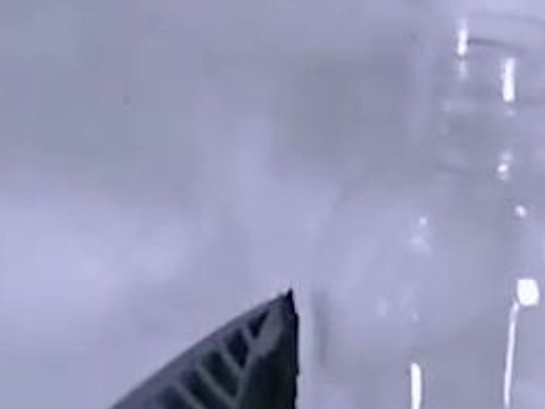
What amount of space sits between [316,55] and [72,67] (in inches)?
1.41

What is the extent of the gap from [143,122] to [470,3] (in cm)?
5.2

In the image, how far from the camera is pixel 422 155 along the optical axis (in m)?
0.142

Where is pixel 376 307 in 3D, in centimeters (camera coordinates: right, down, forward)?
(1.7, 1.7, 15.3)

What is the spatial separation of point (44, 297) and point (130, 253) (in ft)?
0.053

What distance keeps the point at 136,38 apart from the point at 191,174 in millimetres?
22

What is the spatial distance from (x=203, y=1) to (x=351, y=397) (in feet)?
0.222

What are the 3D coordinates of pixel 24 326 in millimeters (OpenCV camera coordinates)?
(-40, 20, 160)

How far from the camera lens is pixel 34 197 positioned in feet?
0.493

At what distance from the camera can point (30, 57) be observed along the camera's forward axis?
0.464 feet

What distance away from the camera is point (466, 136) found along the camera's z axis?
14.0cm

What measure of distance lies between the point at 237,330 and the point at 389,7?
5.1cm

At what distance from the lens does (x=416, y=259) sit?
14.9 cm

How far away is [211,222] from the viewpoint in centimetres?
15.0

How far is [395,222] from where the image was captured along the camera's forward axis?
0.482 feet

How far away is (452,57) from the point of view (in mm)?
136

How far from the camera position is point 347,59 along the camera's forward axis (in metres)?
0.137

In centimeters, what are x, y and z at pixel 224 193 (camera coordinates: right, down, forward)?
(-0.7, -0.2, 14.7)
